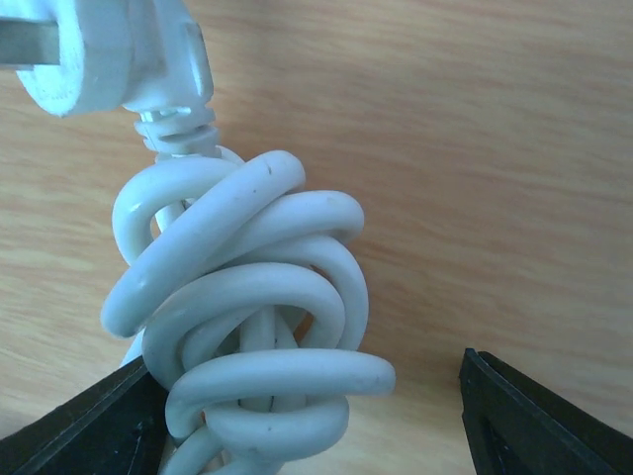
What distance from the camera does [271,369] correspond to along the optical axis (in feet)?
0.237

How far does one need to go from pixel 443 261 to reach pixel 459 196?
0.017 m

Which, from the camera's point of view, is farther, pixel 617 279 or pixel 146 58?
pixel 617 279

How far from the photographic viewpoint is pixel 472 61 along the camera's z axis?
0.095 metres

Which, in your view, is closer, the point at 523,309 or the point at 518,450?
the point at 518,450

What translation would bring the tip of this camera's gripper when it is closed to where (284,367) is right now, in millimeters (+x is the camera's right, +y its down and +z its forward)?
(-6, -9, -23)

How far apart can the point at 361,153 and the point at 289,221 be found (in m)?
0.037

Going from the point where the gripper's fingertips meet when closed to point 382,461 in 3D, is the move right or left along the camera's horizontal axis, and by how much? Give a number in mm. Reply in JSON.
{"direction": "right", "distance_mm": 18}

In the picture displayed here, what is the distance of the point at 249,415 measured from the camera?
77 mm

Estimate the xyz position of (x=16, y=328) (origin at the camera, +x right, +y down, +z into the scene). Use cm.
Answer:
(-9.7, 3.0, 12.5)

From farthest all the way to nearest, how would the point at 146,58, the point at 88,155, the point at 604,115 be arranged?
the point at 88,155
the point at 604,115
the point at 146,58

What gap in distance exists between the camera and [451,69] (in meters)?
0.096

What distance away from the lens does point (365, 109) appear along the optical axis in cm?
10.1

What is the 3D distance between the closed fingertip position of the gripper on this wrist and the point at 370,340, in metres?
0.017

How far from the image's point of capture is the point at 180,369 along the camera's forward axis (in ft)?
0.266

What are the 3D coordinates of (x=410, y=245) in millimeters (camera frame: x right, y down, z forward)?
(25, 3, 100)

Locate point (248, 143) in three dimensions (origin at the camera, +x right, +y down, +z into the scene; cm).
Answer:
(-1.8, -2.5, 10.7)

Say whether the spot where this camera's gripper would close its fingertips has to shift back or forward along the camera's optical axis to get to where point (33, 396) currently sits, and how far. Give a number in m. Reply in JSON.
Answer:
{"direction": "forward", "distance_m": 0.030}

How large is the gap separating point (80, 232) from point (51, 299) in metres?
0.024

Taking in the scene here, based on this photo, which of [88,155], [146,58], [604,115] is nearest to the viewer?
[146,58]

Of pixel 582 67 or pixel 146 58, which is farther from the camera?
pixel 582 67

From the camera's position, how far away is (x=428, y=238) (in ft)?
0.326

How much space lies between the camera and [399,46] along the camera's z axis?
0.323ft

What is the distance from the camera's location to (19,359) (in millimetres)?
125

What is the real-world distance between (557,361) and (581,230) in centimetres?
3.3

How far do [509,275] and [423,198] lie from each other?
2.9 centimetres

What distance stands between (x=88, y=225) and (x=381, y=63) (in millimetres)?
97
